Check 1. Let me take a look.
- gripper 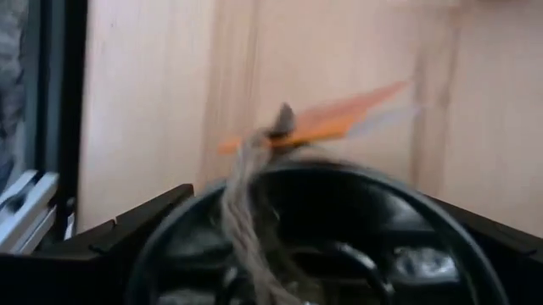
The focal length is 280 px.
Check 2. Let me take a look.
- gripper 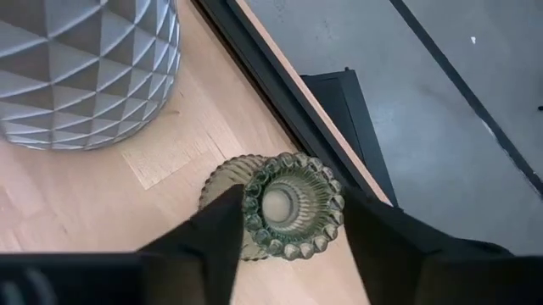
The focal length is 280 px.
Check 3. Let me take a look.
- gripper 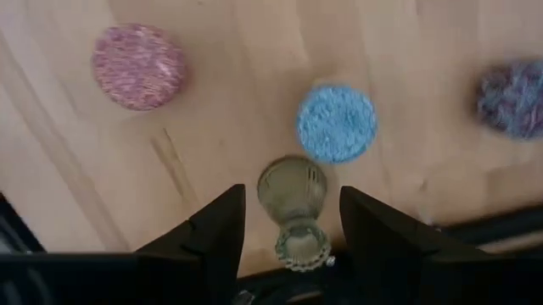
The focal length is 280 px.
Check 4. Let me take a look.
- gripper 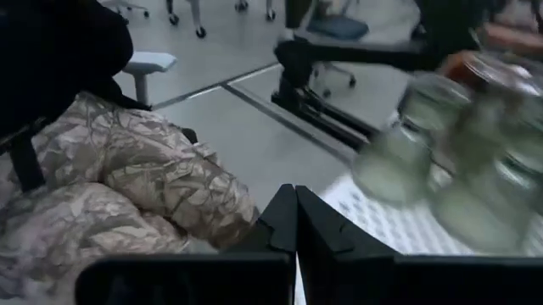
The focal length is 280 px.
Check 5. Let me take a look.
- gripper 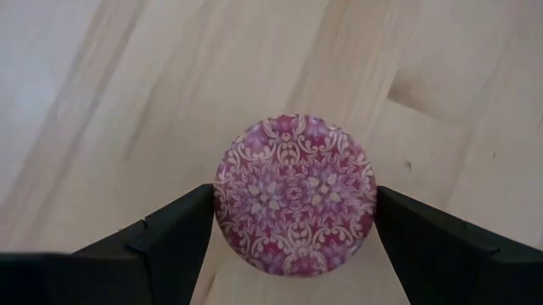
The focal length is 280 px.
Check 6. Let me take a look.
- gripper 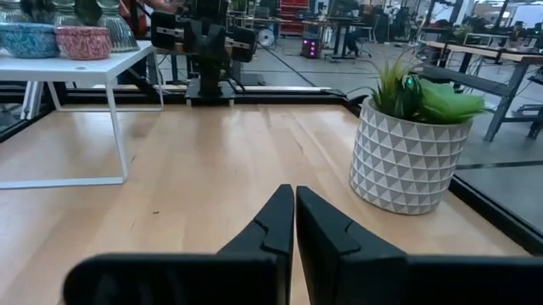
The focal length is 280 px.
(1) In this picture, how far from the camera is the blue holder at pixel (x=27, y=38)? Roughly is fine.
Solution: ~34 cm
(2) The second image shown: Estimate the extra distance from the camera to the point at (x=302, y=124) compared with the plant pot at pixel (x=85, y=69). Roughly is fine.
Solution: ~9 cm
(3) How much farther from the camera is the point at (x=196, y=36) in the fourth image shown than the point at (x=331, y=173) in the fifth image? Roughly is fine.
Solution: 319 cm
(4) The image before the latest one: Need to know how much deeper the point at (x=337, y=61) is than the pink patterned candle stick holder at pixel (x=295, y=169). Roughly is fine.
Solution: ~5 cm
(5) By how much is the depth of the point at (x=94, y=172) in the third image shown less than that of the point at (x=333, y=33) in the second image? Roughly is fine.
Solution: 102 cm
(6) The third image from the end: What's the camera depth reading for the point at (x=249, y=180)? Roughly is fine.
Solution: ~159 cm
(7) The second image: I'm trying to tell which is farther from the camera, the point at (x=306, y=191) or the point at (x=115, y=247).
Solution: the point at (x=115, y=247)
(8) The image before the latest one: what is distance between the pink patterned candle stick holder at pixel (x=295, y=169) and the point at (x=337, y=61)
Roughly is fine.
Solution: ~7 cm
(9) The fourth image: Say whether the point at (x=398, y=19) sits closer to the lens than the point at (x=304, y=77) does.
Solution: no
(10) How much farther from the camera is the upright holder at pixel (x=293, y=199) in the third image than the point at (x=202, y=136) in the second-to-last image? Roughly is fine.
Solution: 10 cm
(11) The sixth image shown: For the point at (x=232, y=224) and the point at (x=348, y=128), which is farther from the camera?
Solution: the point at (x=348, y=128)
